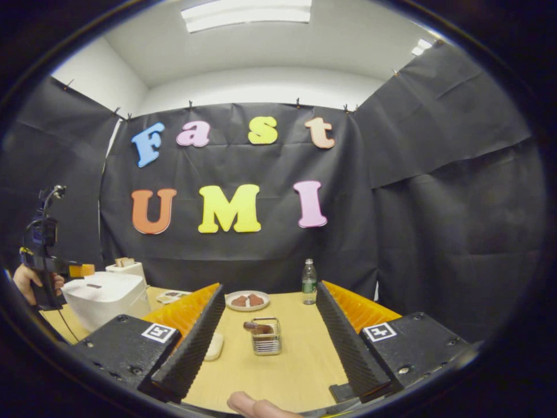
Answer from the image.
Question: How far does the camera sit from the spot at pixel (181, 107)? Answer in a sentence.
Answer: Along the camera's viewing axis, the spot at pixel (181, 107) is 42 inches out.

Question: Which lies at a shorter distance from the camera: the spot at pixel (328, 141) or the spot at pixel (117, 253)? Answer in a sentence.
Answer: Looking at the spot at pixel (328, 141) and the spot at pixel (117, 253), the camera sits closer to the spot at pixel (117, 253).

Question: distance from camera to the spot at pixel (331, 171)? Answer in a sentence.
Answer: In camera coordinates, the spot at pixel (331, 171) has a depth of 43 inches.

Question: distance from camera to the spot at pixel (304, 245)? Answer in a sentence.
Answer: The distance between the lens and the spot at pixel (304, 245) is 40 inches.

